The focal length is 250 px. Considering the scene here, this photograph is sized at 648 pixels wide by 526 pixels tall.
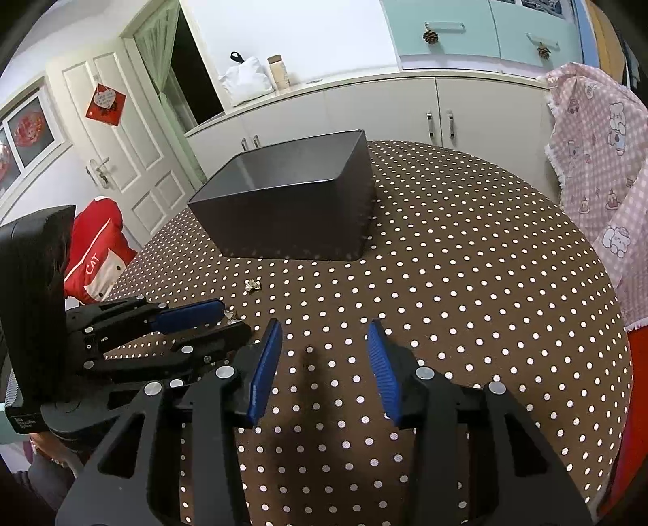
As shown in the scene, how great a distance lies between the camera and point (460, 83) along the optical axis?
0.518 m

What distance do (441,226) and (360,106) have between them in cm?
71.6

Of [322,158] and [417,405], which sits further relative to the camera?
[322,158]

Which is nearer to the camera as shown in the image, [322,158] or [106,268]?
[322,158]

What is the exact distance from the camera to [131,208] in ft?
4.532

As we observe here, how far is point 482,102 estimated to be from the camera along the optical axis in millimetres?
530

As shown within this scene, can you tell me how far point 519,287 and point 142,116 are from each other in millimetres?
2320

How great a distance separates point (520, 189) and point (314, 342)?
23.7cm

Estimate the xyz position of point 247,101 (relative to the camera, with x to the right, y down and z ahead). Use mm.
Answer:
(-412, -893, 1117)

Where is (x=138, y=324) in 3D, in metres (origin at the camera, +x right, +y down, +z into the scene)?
(-0.122, 0.040, 0.130)

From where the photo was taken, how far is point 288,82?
0.992 metres

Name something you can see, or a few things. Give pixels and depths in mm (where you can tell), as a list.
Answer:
- white door [134, 154]: 1351 mm
- box [292, 215]: 167 mm
- earring [231, 317]
- red bag [97, 251]

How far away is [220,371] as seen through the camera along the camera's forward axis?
0.077 metres

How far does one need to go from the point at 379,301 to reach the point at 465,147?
31.08 inches

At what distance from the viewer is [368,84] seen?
63.6 cm

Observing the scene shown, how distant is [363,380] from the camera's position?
122 mm

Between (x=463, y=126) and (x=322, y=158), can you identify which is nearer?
(x=322, y=158)

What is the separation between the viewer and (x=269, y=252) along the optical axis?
206 mm
